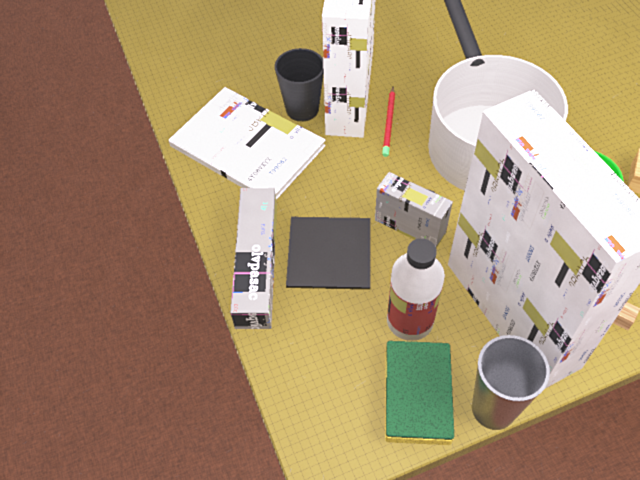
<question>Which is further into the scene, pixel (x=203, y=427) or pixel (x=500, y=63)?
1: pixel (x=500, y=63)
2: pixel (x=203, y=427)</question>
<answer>2</answer>
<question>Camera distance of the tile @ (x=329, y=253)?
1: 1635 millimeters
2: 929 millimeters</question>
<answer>2</answer>
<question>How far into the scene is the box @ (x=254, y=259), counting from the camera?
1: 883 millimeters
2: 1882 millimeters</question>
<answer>1</answer>
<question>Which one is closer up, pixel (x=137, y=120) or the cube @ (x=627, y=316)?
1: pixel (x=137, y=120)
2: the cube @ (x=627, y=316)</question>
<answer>2</answer>
